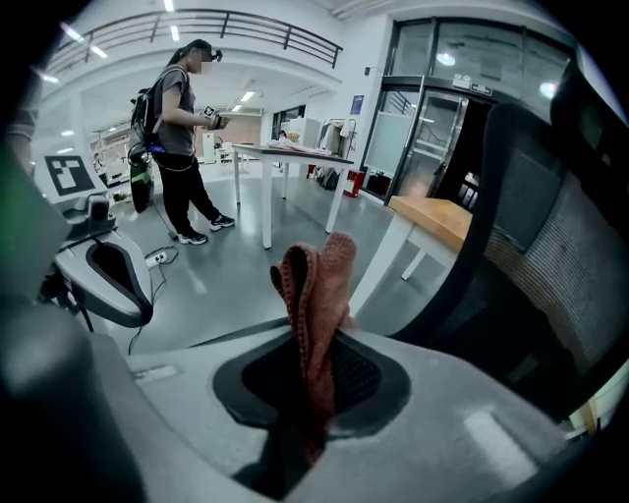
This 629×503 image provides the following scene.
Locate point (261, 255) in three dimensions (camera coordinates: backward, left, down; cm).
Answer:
(-112.6, 42.2, 1.4)

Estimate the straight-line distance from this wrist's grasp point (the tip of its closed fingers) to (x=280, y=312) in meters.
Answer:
0.779

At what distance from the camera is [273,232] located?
4.609ft

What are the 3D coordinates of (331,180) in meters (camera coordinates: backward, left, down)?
(-2.847, -0.324, -1.510)

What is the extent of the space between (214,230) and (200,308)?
847 millimetres

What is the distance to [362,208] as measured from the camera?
7.905ft

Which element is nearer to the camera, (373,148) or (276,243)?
(276,243)

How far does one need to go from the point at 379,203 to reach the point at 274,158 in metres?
2.671

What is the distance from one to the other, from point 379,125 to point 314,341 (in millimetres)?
3729

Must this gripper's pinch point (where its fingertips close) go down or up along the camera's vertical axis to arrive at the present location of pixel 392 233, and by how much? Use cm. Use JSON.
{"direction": "up", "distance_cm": 10.2}

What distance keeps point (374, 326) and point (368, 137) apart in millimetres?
3423

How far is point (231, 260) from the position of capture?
102.9 centimetres

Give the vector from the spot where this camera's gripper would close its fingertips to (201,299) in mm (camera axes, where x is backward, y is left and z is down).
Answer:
(-642, 678, 219)

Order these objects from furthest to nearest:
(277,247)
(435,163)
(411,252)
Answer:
(435,163), (411,252), (277,247)

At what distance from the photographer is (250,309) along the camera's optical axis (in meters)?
0.779

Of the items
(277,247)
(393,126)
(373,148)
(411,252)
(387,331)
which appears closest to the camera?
(387,331)

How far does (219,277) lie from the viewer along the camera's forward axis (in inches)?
35.25

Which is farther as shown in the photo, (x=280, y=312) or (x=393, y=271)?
(x=393, y=271)

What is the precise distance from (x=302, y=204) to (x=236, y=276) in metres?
1.459

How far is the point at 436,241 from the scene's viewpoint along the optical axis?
0.779ft

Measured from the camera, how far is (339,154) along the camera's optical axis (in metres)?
2.832

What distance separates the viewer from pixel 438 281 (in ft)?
4.090

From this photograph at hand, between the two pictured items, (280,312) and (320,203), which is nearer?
(280,312)

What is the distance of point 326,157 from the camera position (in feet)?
3.072

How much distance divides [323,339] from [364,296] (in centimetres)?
40.9

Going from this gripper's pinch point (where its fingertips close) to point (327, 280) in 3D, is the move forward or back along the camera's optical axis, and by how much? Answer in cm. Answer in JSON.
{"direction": "back", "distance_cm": 2.4}

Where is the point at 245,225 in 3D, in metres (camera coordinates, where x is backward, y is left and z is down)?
(-1.425, 0.722, -0.293)
